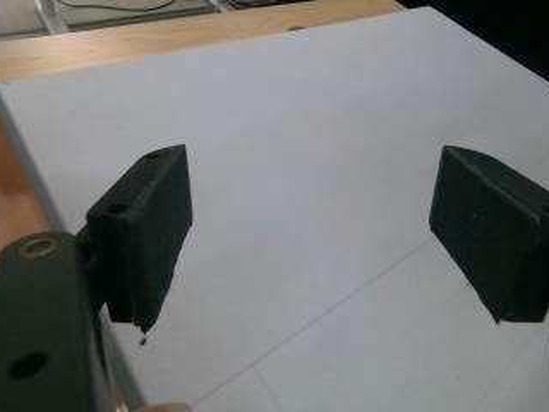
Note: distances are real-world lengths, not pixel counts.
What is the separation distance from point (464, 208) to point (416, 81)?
38.5cm

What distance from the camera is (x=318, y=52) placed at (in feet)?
1.42

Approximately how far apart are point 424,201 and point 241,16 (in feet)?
1.18

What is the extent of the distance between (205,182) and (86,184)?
0.263 feet

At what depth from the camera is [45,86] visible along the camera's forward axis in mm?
315

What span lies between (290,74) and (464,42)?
0.31 metres

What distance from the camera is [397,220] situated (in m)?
0.29

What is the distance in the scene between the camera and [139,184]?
0.278ft

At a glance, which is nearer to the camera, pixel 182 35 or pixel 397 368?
pixel 397 368

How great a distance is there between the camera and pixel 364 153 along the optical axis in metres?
0.33

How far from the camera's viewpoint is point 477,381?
21.9cm

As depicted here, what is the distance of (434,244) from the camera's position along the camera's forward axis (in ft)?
0.92

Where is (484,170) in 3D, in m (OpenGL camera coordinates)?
(0.053, 0.009, -0.091)

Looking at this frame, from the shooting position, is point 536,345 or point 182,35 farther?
point 182,35

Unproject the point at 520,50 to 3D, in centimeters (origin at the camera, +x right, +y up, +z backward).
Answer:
(65.0, 41.0, -95.0)

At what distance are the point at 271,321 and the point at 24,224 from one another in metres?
0.16

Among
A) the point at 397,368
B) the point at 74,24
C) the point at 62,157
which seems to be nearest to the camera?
the point at 397,368

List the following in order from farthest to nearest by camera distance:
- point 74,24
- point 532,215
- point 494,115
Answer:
point 74,24
point 494,115
point 532,215

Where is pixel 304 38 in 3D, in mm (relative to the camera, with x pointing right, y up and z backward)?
(37, 203, -448)

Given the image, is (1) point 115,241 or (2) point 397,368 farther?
(2) point 397,368

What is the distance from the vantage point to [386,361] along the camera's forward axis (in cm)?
21.7

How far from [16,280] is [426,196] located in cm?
30.1

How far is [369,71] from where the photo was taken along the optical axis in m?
0.43
